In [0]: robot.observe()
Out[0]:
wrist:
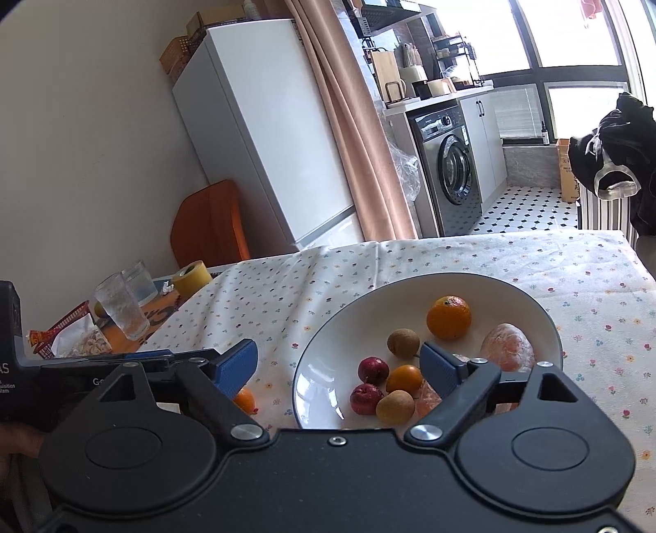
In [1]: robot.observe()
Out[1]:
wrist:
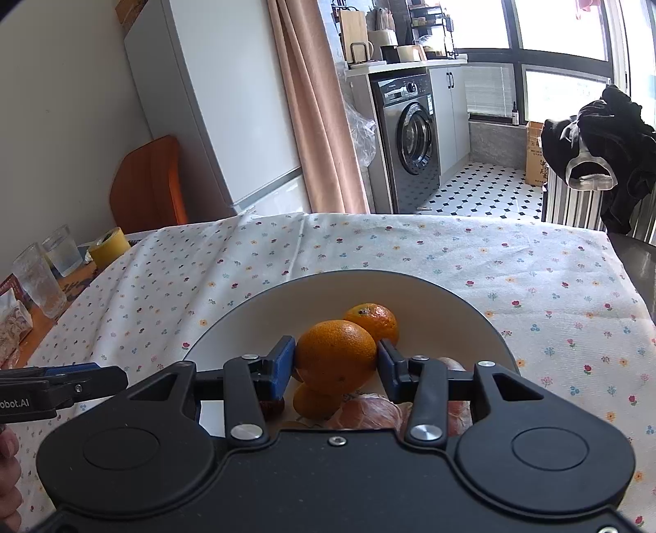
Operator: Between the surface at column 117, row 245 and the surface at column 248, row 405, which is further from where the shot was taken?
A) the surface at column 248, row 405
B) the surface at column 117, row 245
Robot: B
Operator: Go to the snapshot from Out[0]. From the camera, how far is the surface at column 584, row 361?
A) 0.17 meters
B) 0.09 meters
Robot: A
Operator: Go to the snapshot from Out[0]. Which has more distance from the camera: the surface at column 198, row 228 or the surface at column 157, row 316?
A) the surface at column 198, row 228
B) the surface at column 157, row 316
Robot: A
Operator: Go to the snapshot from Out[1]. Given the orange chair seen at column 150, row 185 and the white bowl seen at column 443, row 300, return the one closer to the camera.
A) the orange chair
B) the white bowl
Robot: B
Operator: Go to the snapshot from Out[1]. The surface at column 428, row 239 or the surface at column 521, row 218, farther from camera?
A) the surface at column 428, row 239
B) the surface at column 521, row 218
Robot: B
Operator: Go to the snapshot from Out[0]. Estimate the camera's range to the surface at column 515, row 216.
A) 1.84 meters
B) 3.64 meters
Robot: A
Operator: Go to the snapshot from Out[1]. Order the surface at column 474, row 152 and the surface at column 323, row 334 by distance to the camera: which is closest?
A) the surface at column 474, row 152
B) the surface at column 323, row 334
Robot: B
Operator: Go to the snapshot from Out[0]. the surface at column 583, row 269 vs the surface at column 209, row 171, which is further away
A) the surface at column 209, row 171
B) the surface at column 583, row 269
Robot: A
